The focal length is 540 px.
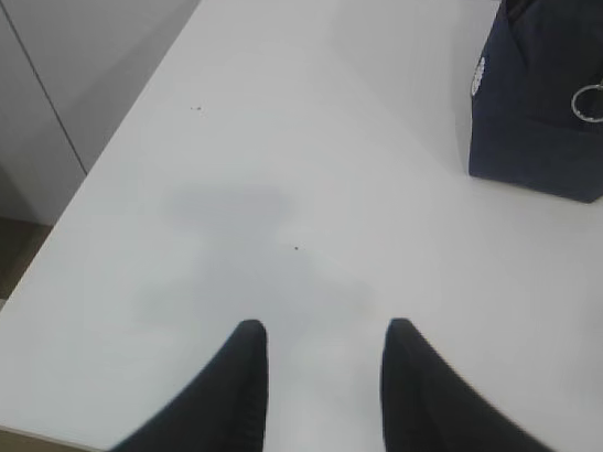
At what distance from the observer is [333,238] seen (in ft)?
1.196

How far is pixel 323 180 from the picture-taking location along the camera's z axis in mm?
398

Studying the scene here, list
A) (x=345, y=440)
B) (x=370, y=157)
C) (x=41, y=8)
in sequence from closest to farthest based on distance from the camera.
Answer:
(x=345, y=440), (x=370, y=157), (x=41, y=8)

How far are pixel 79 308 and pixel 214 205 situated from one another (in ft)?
0.353

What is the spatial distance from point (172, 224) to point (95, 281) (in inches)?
2.38

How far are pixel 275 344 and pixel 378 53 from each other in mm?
310

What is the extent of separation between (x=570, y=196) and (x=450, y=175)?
0.084 metres

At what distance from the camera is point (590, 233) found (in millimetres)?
374

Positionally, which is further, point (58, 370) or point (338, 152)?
point (338, 152)

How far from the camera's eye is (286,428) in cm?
28.7

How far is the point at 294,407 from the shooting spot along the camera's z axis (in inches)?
11.55

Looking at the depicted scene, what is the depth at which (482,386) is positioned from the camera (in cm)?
30.3

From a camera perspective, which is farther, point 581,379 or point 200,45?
point 200,45

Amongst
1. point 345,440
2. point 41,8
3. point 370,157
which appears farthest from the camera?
point 41,8

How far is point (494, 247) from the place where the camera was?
0.364m

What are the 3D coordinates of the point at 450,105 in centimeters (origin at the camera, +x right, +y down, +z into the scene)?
(12.7, -10.3, 45.8)

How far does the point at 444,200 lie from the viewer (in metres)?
0.390

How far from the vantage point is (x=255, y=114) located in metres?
0.442

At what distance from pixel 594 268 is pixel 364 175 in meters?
0.167

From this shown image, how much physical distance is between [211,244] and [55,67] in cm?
54.3

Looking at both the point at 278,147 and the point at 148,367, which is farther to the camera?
the point at 278,147

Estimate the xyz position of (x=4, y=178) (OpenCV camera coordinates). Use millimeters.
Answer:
(-545, -89, 1017)

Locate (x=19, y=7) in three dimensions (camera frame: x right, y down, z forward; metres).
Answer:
(-0.355, -0.276, 0.690)
